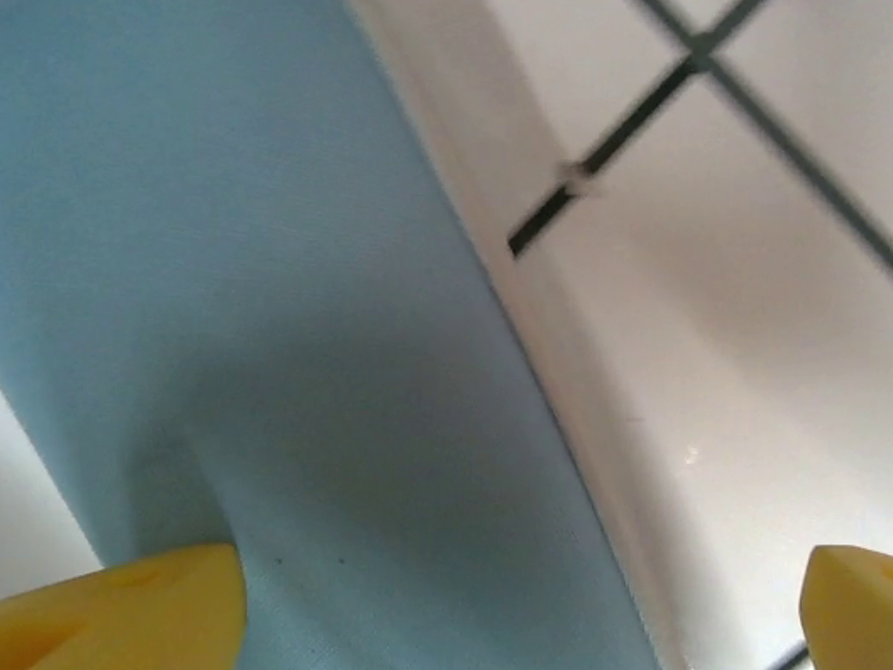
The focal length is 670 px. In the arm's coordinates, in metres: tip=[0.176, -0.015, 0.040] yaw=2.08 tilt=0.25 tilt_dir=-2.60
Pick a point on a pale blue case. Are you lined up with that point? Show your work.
Pale blue case: pixel (266, 347)
Where the gripper would land: (524, 555)
Offset right in the image ≈ -0.036 m
Offset up in the image ≈ 0.032 m
Image right, in the arm's axes = (cos(yaw), sin(yaw)) = (cos(2.08), sin(2.08)) = (-0.487, 0.873)
Image up, in the arm's axes = (-sin(yaw), cos(yaw)) = (-0.873, -0.487)
Move = offset right × image right + offset up × image up = -0.036 × (-0.487, 0.873) + 0.032 × (-0.873, -0.487) = (-0.010, -0.047) m
Target = tip + move = (0.176, -0.015) + (-0.010, -0.047) = (0.166, -0.062) m
Distance to move = √((-0.010)² + (-0.047)²) = 0.048 m
Lined up (within 0.02 m)? 0.048 ≥ 0.02, so no
